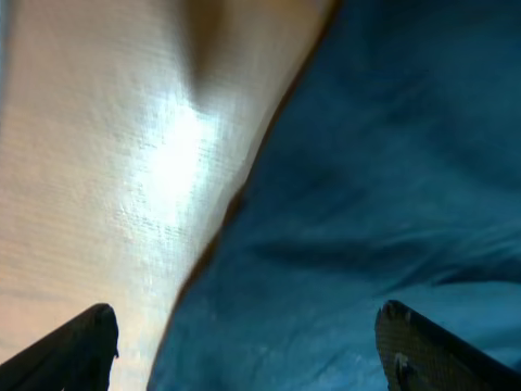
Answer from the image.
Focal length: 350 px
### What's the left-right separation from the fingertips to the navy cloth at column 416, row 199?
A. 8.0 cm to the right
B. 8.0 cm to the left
A

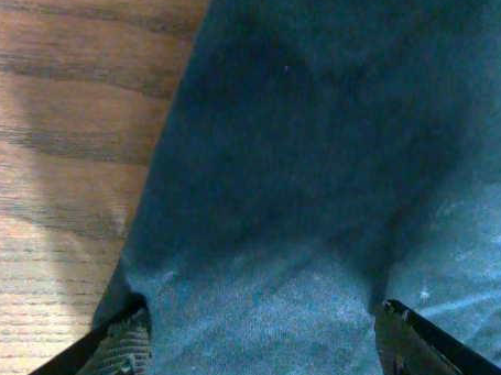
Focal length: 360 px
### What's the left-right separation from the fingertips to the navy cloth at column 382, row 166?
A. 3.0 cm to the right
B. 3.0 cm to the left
A

